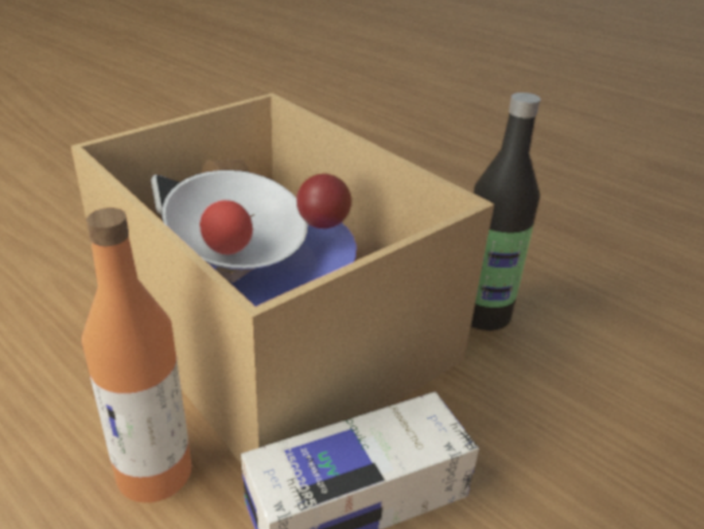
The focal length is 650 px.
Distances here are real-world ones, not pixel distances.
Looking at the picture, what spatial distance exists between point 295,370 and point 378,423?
0.101 m

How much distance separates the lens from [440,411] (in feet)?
2.119

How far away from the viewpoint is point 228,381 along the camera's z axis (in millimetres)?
613

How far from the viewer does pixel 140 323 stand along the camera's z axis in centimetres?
51.6

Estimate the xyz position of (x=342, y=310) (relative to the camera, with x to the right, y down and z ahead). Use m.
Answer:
(-0.009, 0.042, 0.595)

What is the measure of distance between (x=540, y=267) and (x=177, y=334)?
55.6 centimetres

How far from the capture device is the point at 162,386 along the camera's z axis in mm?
552

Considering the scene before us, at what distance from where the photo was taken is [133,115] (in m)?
1.387

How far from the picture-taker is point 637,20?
7.051 feet

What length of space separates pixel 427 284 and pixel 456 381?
16.6 centimetres

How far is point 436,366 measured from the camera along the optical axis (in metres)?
0.773

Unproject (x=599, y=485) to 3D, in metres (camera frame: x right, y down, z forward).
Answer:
(0.245, 0.219, 0.677)

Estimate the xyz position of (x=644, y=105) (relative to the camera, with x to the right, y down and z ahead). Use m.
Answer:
(0.666, -0.365, 1.532)

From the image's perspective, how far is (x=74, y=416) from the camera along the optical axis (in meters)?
0.700

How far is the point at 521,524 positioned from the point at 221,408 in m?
0.308

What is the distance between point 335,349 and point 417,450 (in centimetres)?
11.7

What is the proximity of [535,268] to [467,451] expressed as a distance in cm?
43.6

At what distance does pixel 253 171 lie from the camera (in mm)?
958
